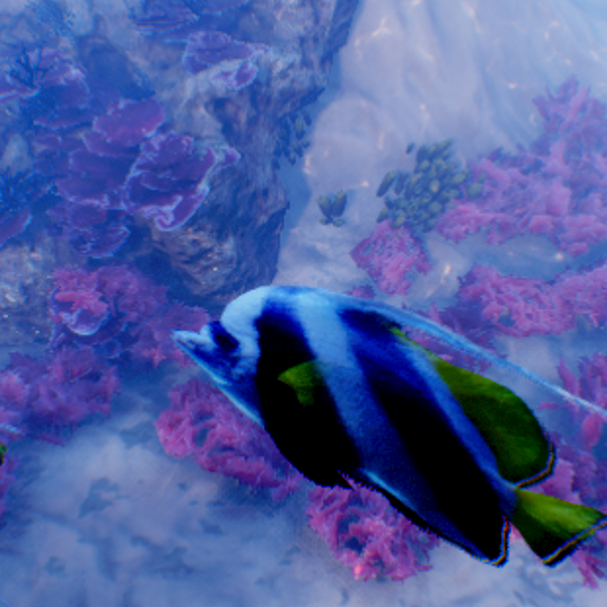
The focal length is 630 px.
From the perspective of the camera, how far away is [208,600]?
200 inches

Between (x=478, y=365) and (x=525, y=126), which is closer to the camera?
(x=478, y=365)

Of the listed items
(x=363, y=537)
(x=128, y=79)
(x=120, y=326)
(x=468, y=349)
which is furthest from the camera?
(x=128, y=79)

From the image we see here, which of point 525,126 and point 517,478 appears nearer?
point 517,478

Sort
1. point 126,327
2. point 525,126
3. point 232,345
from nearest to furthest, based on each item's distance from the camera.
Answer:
1. point 232,345
2. point 126,327
3. point 525,126

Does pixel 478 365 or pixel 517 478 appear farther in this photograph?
pixel 478 365

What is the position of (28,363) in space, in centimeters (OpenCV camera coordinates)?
(-315, 68, 714)

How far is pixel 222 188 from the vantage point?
7456mm

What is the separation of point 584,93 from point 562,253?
3573mm

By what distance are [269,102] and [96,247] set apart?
122 inches

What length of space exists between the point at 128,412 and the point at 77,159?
3398 millimetres

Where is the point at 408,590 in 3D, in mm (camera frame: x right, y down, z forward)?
(871, 2382, 5269)

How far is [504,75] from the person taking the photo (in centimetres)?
1089

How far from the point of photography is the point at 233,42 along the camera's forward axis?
8460 millimetres

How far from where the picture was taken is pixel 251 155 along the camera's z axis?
26.8ft

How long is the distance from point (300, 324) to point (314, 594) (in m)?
5.04

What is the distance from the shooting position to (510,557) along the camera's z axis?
5570mm

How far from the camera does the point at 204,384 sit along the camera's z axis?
703 centimetres

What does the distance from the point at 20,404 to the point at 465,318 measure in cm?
526

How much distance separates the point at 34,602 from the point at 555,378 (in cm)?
591

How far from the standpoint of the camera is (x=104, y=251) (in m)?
7.35

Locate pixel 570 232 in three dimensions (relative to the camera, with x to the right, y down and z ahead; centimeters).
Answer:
(389, -105, 916)

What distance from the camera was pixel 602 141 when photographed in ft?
35.7
